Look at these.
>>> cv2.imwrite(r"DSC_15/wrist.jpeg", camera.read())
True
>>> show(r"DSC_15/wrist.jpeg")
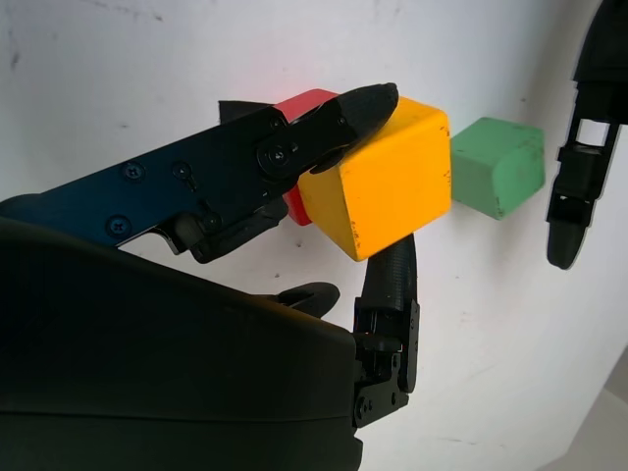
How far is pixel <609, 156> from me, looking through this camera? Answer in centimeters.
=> about 24.2 cm
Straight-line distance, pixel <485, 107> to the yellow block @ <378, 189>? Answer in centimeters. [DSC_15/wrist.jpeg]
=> about 19.2 cm
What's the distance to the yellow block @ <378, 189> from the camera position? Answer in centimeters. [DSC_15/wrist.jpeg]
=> about 14.1 cm
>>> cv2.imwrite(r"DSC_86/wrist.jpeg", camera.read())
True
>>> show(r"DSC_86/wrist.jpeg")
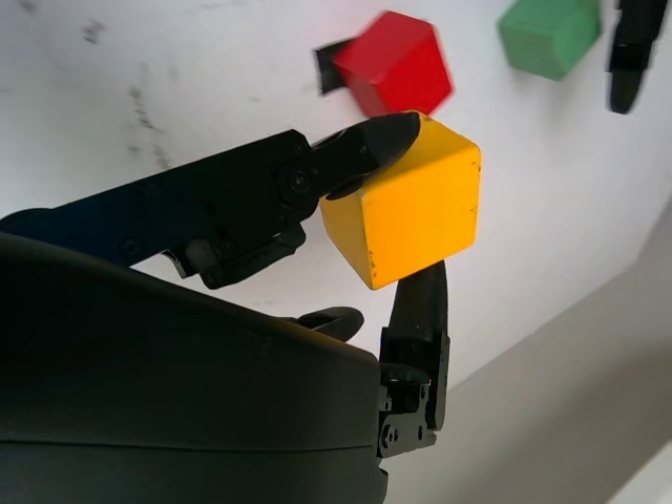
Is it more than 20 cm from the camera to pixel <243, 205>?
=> no
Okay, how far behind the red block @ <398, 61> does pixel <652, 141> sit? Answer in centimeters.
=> about 35.2 cm
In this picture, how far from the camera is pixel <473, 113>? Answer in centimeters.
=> about 35.1 cm
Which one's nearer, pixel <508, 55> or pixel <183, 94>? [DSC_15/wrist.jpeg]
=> pixel <183, 94>
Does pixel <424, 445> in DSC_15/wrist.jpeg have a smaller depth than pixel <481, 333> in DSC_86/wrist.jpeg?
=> yes
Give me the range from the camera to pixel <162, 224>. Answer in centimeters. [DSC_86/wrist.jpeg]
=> about 7.6 cm
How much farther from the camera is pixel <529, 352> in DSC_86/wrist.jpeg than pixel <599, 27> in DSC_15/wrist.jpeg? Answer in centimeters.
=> 57.7 cm
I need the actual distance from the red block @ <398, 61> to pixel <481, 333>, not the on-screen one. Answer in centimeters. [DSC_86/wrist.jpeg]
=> about 50.1 cm
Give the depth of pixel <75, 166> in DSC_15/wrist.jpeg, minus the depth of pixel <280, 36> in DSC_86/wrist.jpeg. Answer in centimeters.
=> -5.3 cm
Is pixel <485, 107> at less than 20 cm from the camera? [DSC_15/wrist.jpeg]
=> no
